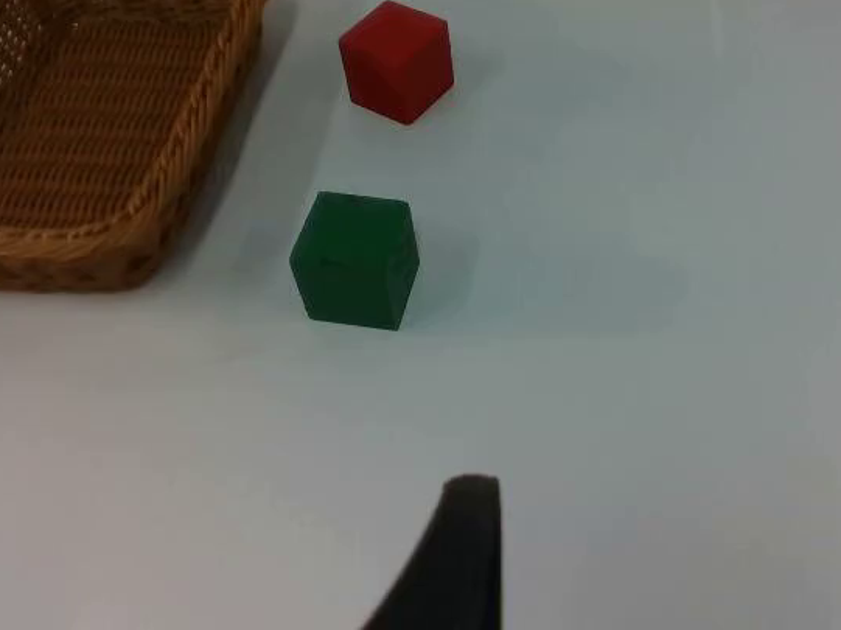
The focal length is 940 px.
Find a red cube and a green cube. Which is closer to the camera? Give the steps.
Red cube: at (397, 53), depth ≈ 56.9 cm
Green cube: at (355, 255), depth ≈ 46.3 cm
Compare the depths: 46.3 < 56.9
Closer to the camera: green cube
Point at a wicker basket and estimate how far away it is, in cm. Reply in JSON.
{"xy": [126, 27], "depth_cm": 67.0}
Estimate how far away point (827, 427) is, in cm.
43.9
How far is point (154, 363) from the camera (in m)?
0.490
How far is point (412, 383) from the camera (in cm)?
47.1
